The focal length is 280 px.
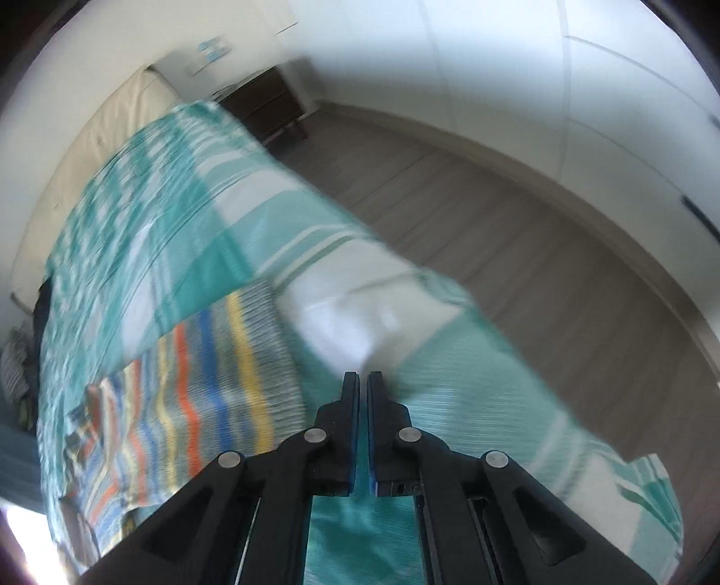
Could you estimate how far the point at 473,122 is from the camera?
67.1 centimetres

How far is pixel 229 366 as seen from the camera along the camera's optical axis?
0.468 ft

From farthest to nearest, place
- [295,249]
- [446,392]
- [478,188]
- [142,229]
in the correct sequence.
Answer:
1. [478,188]
2. [142,229]
3. [295,249]
4. [446,392]

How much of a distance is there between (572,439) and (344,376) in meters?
0.104

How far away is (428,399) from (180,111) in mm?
1446

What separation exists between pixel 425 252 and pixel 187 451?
720 millimetres

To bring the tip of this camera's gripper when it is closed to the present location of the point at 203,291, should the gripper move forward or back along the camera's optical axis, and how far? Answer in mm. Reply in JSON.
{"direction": "forward", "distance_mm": 47}

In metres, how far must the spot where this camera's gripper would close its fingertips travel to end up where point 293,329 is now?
0.046

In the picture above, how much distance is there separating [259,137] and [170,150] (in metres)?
0.572

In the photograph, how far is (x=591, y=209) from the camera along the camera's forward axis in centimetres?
53.9

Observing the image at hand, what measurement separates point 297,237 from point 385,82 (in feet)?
3.415

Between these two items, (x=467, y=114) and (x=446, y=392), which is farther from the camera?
(x=467, y=114)

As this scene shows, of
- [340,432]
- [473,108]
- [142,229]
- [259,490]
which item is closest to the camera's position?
[259,490]

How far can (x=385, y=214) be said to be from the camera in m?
0.852

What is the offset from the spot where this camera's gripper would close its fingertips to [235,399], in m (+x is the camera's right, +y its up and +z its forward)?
(-0.071, -0.012, 0.005)

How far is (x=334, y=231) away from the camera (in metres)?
0.162

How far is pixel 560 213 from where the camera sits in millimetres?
633

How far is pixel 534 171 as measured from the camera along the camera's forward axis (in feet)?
2.077

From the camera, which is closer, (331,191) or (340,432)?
(340,432)

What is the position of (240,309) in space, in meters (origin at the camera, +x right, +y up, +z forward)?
(-0.073, 0.000, 0.153)

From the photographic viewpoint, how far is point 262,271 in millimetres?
160

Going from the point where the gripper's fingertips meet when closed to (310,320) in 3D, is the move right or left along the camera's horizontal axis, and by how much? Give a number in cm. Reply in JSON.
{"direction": "left", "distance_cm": 2.8}

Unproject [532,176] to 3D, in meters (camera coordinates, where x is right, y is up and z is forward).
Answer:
(0.508, 0.404, 0.656)

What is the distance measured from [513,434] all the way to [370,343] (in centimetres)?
7.3

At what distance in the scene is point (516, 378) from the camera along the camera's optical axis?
10.4cm

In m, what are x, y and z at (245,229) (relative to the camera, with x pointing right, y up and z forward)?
(-0.088, 0.060, 0.188)

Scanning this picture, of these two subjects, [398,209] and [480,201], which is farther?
[398,209]
